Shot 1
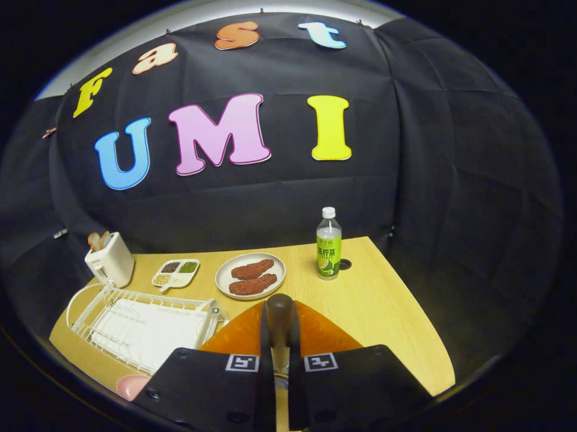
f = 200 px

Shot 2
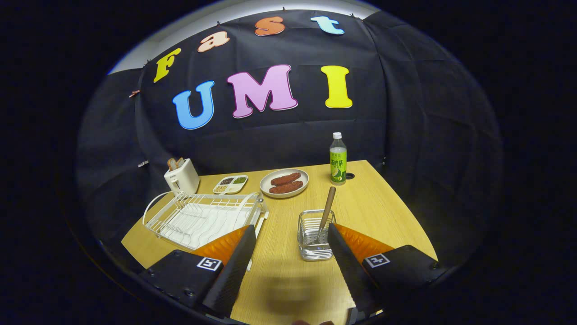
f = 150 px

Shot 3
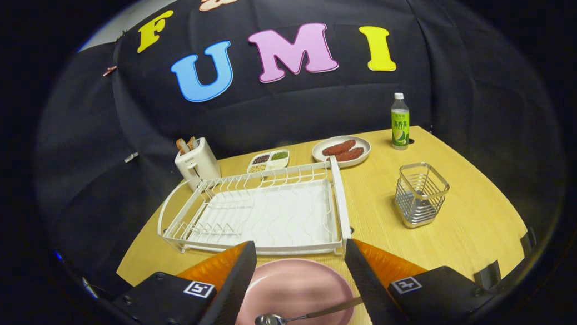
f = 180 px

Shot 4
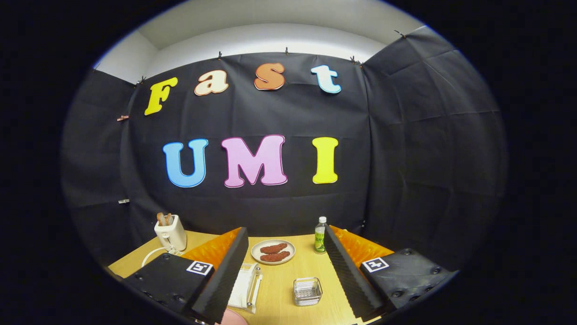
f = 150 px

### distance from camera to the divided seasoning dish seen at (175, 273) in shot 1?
52.8 cm

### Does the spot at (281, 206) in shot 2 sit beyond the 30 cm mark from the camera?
Yes

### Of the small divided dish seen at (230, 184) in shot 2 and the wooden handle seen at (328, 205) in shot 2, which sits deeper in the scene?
The small divided dish

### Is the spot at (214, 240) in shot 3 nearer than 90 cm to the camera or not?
Yes

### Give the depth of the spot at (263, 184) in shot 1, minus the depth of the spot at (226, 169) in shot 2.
-15.2 cm

